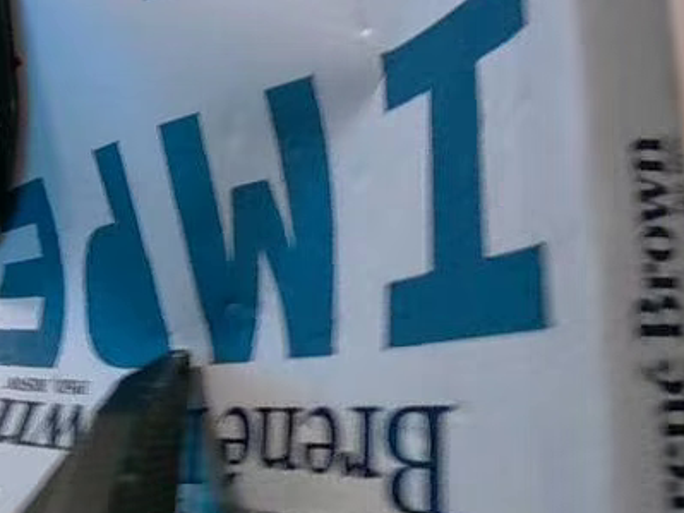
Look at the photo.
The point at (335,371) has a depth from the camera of 3.7 in.
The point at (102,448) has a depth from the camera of 3.2 in.
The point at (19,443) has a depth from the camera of 4.4 in.
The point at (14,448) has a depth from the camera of 4.3 in.
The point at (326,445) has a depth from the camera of 3.7 in.
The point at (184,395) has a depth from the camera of 3.5 in.
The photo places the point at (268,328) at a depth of 4.1 in.
